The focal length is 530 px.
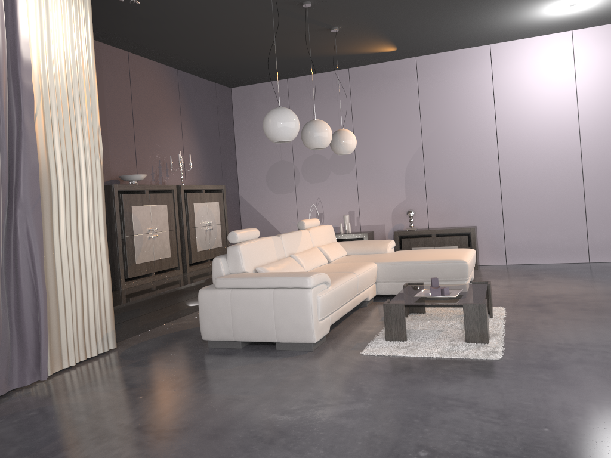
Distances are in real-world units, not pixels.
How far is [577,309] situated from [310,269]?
7.55 ft

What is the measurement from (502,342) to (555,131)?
4.31m

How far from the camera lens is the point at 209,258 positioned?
22.6ft

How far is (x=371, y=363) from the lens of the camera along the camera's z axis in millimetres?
3335

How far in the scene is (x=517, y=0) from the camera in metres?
5.55

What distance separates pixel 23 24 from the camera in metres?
3.38

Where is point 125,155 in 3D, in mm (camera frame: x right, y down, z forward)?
(-2094, -552, 6133)

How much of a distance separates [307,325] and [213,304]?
2.47ft

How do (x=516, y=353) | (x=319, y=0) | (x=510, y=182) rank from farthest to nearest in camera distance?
(x=510, y=182) → (x=319, y=0) → (x=516, y=353)

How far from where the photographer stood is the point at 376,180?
7.78m

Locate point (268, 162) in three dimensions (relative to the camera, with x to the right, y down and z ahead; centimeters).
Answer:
(-59, -64, 841)

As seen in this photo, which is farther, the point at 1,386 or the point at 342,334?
the point at 342,334

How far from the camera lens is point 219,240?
7.16 m

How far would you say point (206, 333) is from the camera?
398 centimetres

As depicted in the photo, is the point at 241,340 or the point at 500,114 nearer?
the point at 241,340

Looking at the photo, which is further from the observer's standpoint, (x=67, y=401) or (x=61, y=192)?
(x=61, y=192)

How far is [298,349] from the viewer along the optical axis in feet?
12.3

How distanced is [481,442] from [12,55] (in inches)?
135

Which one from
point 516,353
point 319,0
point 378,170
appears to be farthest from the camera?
point 378,170

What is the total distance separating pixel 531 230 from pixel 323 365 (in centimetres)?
473

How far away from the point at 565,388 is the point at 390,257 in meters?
2.81

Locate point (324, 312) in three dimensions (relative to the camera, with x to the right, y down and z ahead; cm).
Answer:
(14, 80, 383)

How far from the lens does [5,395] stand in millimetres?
3251
